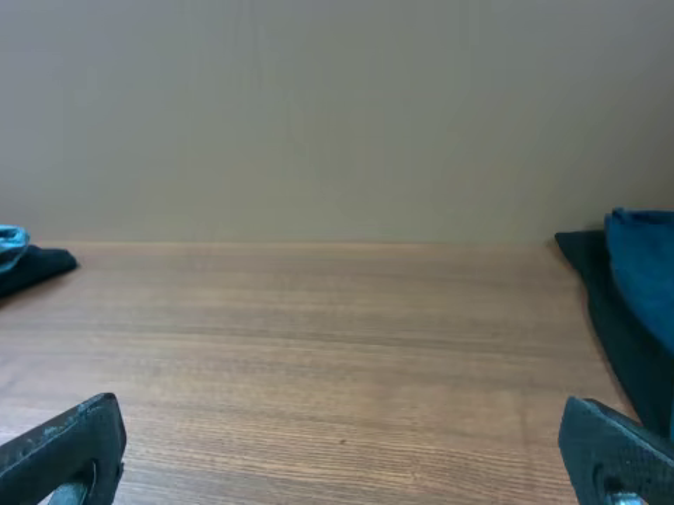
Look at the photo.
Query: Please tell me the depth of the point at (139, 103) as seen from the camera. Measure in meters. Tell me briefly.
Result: The point at (139, 103) sits 0.608 m from the camera.
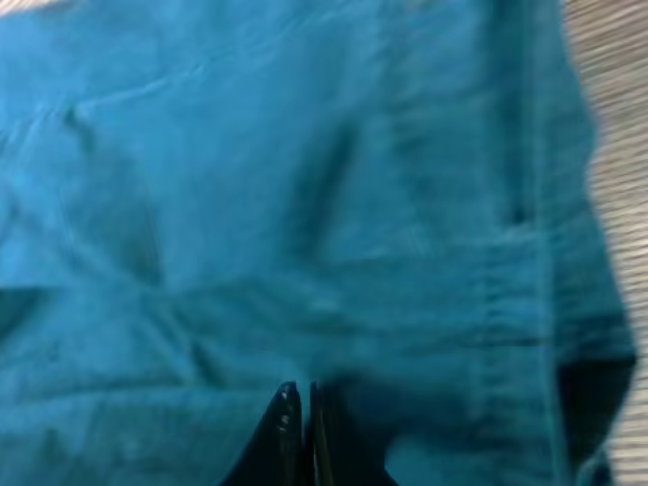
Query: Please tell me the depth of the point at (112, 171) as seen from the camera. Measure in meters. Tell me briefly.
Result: The point at (112, 171) sits 0.173 m from the camera.
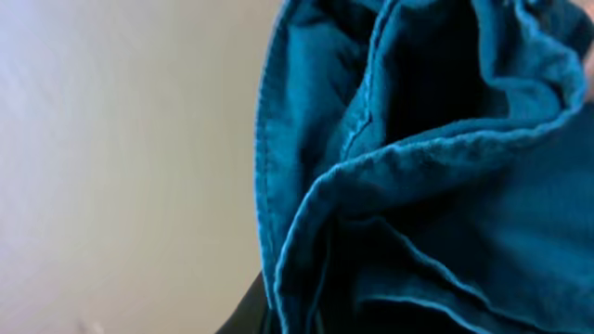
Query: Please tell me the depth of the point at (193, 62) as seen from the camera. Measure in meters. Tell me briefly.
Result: The point at (193, 62) sits 0.193 m from the camera.
